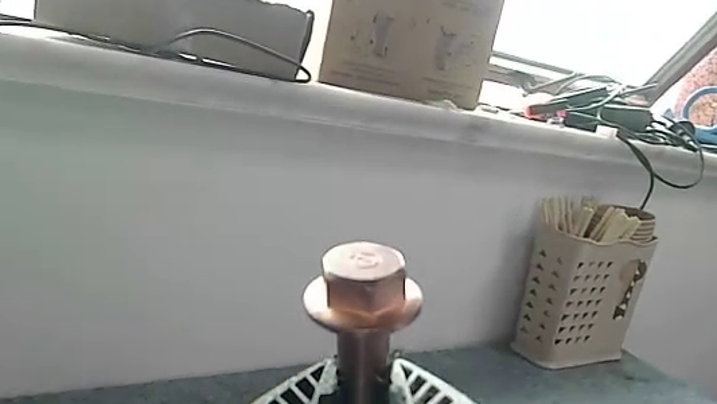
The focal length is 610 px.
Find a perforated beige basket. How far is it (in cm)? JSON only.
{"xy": [577, 286], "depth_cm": 65.9}
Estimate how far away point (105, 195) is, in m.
0.450
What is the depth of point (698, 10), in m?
1.046
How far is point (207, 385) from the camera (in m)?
0.533
